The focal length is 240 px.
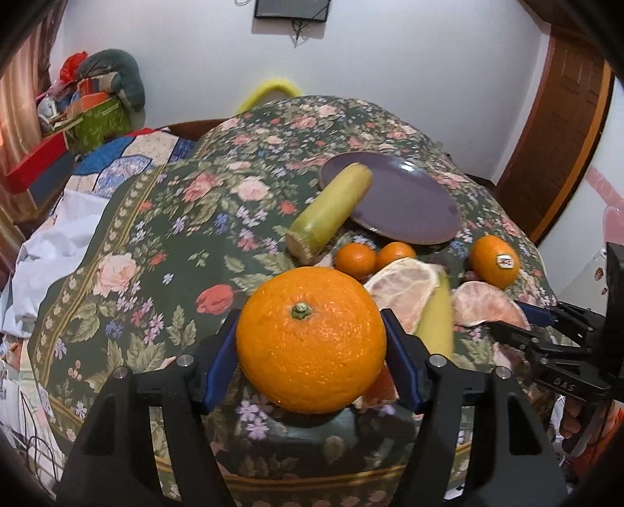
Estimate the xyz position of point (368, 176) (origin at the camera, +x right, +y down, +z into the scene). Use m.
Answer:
(0.056, -0.074, 0.227)

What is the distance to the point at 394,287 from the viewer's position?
6.31 inches

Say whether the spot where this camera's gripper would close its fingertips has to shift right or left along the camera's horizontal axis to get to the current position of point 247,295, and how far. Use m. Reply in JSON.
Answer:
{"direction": "left", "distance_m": 0.046}

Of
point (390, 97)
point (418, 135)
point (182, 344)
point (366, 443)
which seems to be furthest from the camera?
point (390, 97)

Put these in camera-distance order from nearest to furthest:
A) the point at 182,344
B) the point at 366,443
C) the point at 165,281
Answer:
the point at 366,443
the point at 182,344
the point at 165,281

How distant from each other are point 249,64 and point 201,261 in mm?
1427

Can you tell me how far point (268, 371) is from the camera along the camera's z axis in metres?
0.080

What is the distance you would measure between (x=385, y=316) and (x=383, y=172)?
0.283m

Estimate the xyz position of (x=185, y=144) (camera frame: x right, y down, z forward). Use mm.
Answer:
(-486, -412, 762)

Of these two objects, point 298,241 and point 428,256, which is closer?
point 298,241

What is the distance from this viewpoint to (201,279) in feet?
0.551

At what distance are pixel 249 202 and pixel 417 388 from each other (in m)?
0.228

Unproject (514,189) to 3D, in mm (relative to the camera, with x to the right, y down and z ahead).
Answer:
(1865, -571, 1574)

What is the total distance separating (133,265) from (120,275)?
18 mm

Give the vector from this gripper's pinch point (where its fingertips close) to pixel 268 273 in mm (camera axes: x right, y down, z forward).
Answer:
(-34, -18, 52)

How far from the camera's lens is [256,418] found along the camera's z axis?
0.366 ft

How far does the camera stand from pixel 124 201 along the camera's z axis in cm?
25.2

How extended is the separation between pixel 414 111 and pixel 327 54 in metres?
0.729

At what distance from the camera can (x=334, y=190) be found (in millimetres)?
209

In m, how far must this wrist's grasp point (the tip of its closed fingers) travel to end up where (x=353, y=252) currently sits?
0.078

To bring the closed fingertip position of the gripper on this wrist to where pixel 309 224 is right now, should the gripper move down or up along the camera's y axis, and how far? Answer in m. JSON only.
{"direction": "up", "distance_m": 0.057}

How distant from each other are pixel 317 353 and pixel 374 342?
0.078 feet

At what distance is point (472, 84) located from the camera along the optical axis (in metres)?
1.167

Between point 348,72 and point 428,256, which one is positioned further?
point 348,72

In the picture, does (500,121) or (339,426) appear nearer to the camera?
(339,426)

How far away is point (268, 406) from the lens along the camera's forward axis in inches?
4.62

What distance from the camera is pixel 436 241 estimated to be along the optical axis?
231 mm
